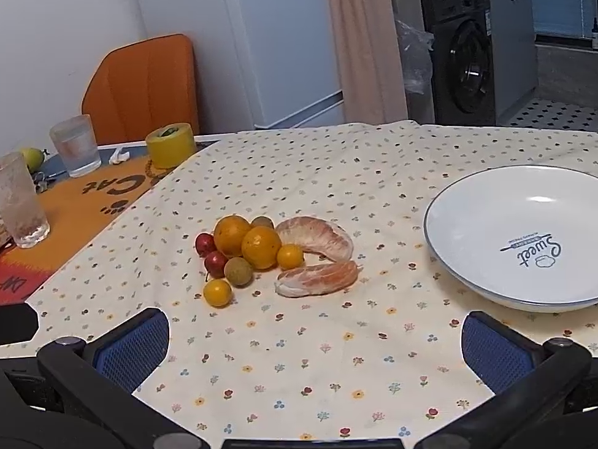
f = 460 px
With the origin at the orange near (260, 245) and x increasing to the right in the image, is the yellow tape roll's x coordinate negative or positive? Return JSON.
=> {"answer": "negative"}
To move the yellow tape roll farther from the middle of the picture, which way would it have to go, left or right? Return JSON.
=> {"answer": "left"}
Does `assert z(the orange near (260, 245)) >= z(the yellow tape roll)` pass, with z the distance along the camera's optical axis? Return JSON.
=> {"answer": "no"}
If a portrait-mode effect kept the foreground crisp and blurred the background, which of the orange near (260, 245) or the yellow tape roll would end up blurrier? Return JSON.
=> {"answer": "the yellow tape roll"}
